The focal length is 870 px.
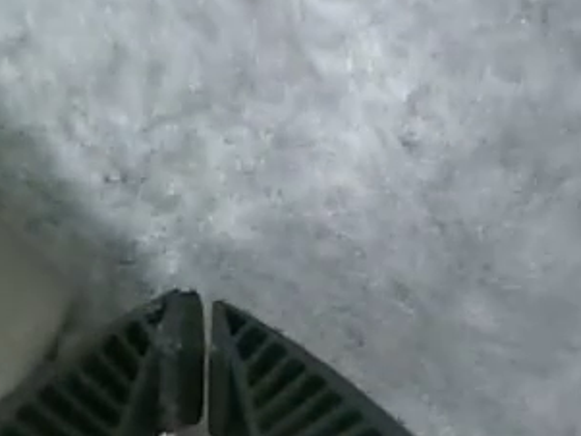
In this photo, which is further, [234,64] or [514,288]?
[514,288]

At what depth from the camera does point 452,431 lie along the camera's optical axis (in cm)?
15.5

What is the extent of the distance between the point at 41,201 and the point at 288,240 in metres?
0.039

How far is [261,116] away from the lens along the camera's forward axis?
133 mm

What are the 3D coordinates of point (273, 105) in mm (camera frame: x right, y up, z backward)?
(-3, 17, -133)

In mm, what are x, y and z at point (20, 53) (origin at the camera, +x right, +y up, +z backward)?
(-38, 23, -122)

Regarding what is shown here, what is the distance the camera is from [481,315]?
15.1 centimetres

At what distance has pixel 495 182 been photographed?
14.6 cm

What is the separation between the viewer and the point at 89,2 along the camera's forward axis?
4.82 inches

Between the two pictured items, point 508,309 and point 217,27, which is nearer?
point 217,27

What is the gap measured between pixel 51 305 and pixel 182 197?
0.083 feet

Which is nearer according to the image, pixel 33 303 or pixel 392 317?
pixel 33 303

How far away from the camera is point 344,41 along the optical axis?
0.437 feet

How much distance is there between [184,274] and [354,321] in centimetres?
3.0

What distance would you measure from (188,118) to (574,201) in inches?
2.68

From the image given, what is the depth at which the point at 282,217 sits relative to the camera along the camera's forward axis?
13.8cm

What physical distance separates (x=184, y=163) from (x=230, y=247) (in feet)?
0.051

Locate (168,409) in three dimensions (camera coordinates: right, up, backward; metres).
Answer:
(-0.017, -0.026, -0.121)

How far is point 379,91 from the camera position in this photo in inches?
5.38

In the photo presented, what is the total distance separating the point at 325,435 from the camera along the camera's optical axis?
4.03 inches
